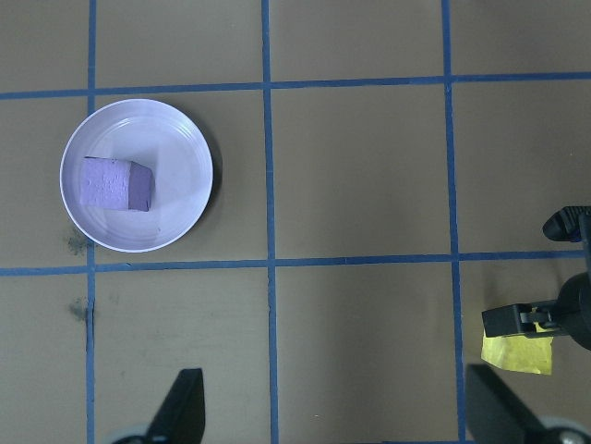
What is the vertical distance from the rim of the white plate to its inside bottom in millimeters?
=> 23
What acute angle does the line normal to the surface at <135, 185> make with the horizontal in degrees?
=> 5
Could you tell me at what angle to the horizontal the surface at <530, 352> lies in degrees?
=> 6
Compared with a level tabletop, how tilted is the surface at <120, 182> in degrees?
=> 4
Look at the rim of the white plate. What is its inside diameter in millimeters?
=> 189
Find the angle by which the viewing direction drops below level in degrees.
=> 86
